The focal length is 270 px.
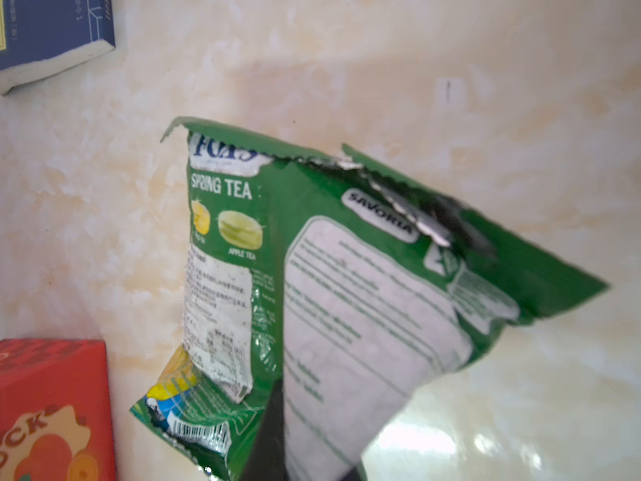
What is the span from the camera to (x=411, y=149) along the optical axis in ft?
0.420

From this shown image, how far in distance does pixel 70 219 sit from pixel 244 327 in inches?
7.11

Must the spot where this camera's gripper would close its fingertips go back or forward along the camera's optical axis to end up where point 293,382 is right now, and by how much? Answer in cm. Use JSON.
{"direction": "back", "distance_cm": 2.3}

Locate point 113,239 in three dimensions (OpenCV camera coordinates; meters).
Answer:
(-0.142, -0.001, 0.173)

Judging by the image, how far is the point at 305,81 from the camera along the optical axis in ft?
0.451

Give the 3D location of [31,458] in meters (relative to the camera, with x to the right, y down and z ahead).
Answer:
(-0.147, 0.104, 0.124)

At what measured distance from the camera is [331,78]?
0.135 meters

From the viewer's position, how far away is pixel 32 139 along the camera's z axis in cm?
19.1

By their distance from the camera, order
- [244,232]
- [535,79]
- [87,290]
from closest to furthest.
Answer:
[244,232] → [535,79] → [87,290]

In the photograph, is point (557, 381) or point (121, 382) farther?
point (121, 382)

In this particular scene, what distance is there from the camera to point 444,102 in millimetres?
125

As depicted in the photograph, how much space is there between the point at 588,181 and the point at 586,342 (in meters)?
0.059

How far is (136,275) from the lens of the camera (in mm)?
168

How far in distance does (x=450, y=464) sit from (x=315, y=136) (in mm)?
159

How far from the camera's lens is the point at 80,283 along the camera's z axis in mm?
182

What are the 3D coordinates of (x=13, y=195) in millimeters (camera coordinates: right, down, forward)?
(-251, -35, 198)

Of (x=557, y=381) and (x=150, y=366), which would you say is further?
(x=150, y=366)

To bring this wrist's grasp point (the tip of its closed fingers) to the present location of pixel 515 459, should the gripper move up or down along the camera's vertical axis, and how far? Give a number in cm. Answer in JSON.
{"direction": "down", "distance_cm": 3.8}

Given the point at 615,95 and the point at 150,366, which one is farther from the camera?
the point at 150,366

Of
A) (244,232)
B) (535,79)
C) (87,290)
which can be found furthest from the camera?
(87,290)

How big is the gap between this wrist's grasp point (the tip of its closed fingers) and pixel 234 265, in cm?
4.9

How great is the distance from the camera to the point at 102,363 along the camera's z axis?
171 mm

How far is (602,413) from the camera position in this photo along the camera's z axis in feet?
0.379

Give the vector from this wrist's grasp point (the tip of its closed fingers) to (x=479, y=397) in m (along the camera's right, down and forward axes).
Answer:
(0.079, 0.014, 0.032)

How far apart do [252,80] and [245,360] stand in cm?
13.2

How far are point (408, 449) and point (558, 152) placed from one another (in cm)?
13.9

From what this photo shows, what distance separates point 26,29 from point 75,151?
0.271 feet
